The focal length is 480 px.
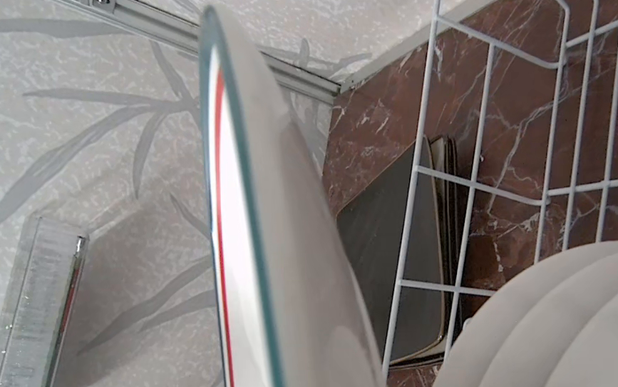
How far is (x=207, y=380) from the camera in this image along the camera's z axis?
2.613ft

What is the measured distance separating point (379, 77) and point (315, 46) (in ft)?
0.427

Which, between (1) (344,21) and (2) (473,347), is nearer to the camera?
(2) (473,347)

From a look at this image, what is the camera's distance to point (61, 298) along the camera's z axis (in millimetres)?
633

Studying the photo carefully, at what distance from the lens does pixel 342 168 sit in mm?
761

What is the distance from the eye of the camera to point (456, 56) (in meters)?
0.542

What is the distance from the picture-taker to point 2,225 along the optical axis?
2.366ft

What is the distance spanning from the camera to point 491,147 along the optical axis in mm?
452

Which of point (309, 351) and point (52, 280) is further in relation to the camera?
point (52, 280)

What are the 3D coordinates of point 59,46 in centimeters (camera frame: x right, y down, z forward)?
(-34.2, -18.6, 76.9)

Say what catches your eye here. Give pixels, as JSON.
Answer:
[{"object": "stacked dark square plates", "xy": [387, 259]}]

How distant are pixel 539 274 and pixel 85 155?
71.5 centimetres

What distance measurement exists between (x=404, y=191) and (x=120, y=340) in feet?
1.658

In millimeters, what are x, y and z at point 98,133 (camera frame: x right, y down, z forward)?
(-299, -75, 776)

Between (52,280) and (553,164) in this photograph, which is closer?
(553,164)

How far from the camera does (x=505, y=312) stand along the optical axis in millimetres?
182

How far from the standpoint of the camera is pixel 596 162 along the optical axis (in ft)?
1.106

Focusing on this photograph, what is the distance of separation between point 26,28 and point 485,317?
768 mm
